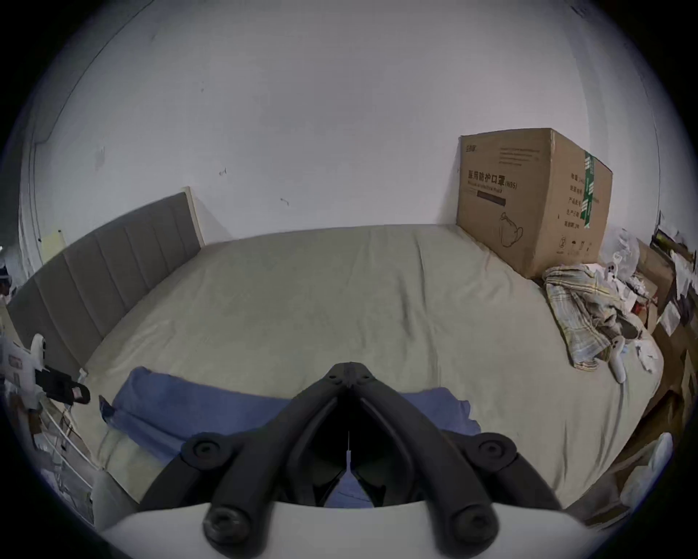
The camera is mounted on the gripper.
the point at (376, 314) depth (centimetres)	44.3
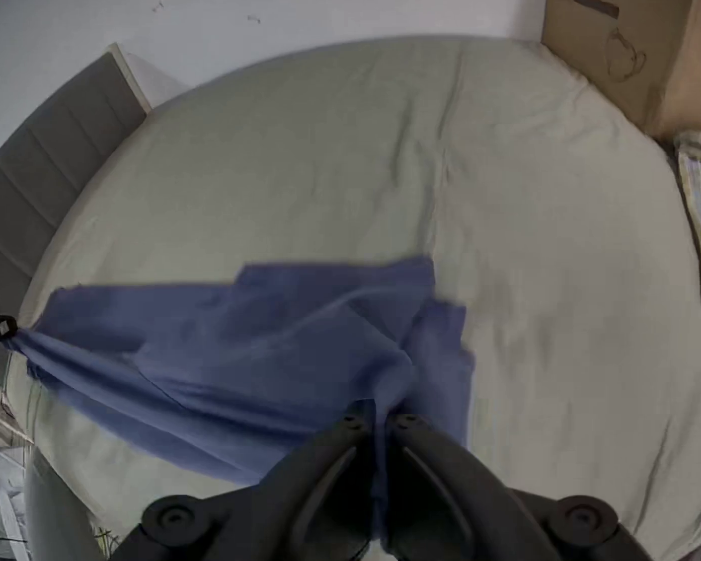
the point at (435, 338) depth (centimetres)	18.5
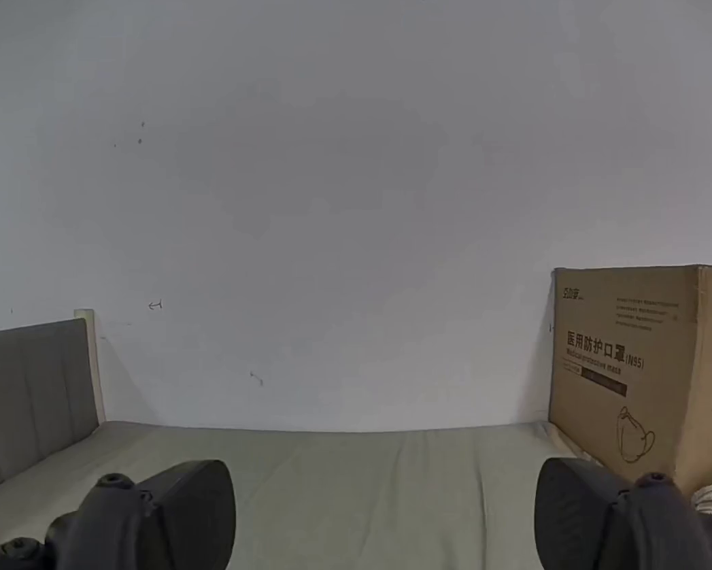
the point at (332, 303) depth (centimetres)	111.8
